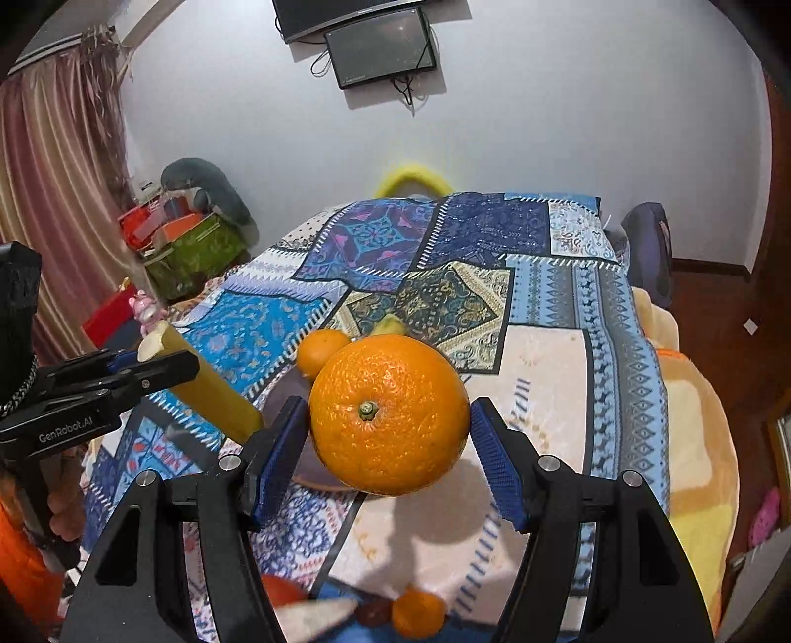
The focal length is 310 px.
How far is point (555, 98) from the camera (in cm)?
80.1
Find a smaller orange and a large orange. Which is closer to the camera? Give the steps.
Smaller orange: pixel (325, 342), depth ≈ 30.6 cm
Large orange: pixel (388, 402), depth ≈ 9.7 cm
Comparison: 9.7 < 30.6
Closer: large orange
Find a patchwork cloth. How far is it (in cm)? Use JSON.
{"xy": [514, 284], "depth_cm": 37.7}
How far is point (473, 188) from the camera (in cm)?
117.9
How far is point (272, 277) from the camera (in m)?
0.523
